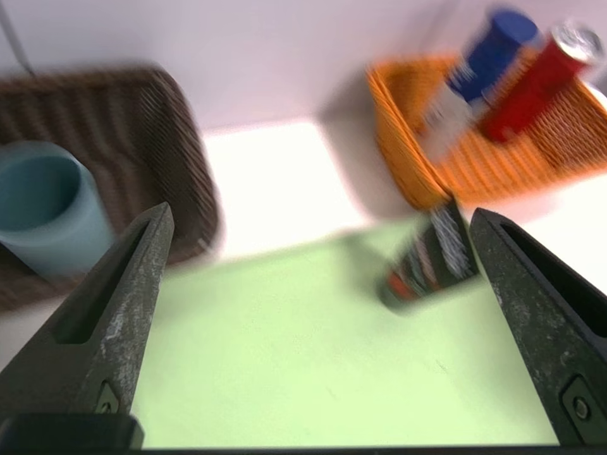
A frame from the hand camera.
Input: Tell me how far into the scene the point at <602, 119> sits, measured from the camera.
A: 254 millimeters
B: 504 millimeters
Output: B
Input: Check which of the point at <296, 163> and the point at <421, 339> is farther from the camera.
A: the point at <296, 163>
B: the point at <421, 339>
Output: A
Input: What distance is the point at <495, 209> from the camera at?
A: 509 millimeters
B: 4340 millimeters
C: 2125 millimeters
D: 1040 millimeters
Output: A
